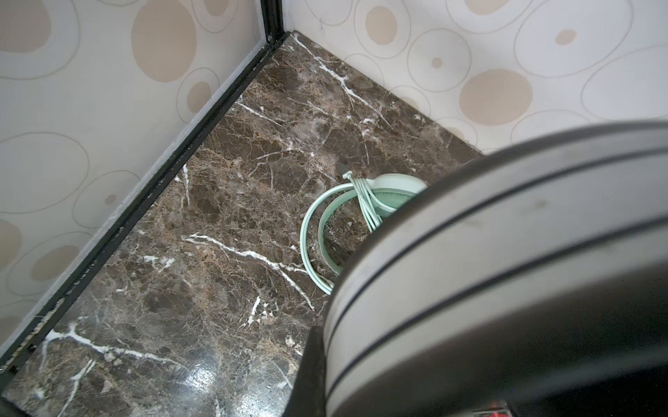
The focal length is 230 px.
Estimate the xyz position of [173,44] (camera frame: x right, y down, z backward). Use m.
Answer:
(-0.233, -0.227, -0.344)

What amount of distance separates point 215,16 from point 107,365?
20.40 inches

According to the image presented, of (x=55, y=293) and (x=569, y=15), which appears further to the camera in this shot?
(x=55, y=293)

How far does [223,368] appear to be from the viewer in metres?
0.344

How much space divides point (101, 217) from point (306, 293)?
1.177 feet

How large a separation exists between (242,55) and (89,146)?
31.1 centimetres

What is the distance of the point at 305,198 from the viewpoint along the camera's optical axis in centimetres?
41.3

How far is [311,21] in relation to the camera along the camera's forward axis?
17.98 inches

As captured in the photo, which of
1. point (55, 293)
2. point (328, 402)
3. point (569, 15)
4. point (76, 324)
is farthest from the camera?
point (55, 293)

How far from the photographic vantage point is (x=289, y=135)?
0.434m

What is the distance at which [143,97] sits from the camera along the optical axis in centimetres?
34.5

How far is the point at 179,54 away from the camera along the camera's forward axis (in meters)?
0.359

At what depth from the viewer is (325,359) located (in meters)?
0.073

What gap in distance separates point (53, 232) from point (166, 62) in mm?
279

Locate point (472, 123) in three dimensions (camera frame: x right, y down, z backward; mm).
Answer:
(273, -153, -451)

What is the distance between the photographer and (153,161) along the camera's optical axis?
0.422 m

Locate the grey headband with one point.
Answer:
[506,253]

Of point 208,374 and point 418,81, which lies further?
point 418,81
